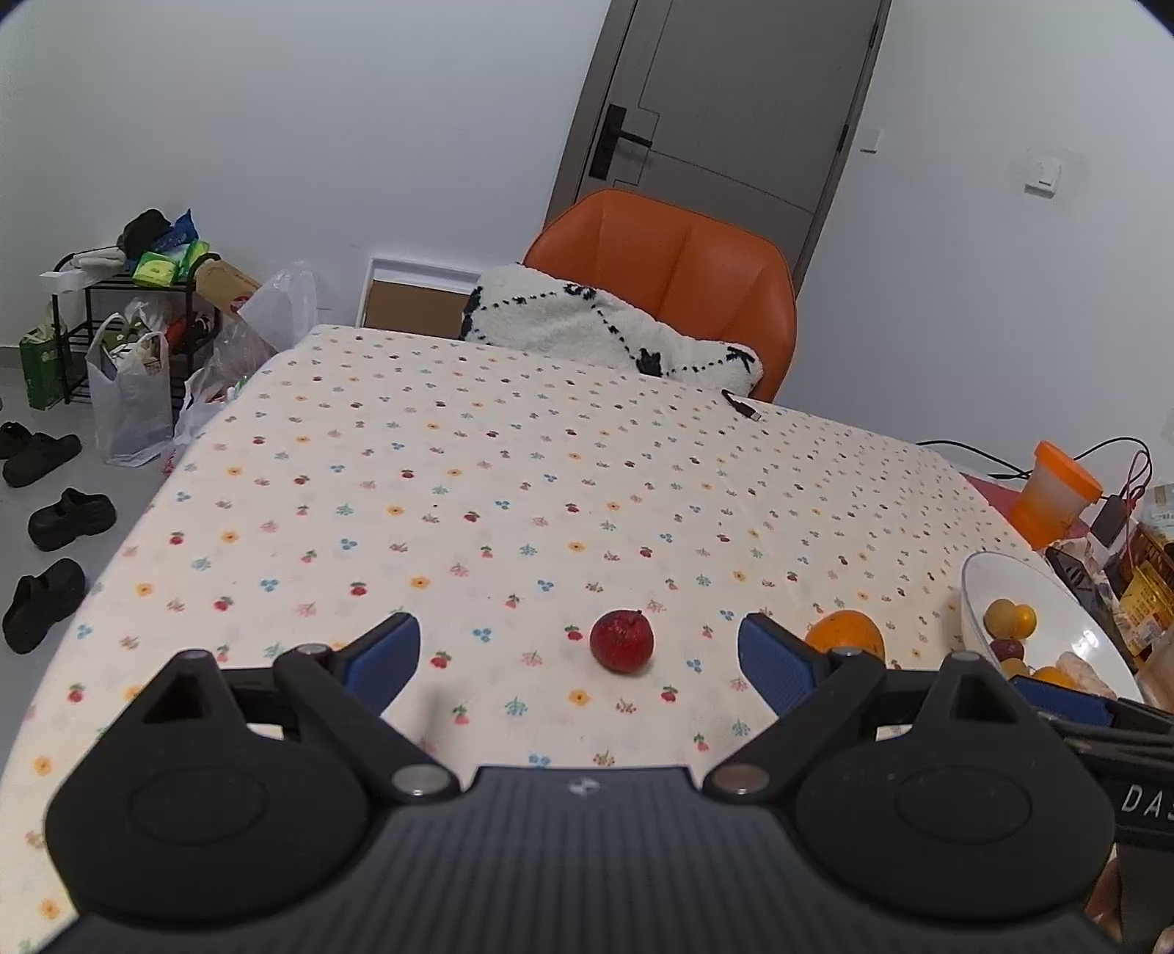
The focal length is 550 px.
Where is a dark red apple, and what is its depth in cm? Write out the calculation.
Location: (621, 634)
Edge pixels: (589, 642), (653, 642)
Span in pixels = 653 - 589 = 64 px
True span: about 2.5 cm
Depth = focal length * true span / span in pixels = 550 * 2.5 / 64 = 21.5 cm
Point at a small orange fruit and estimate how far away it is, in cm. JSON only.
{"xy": [845, 627], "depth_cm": 21.3}
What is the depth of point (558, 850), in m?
0.05
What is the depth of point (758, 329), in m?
0.86
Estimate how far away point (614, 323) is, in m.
0.82
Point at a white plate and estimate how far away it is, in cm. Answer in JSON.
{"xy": [992, 577], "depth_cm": 30.8}
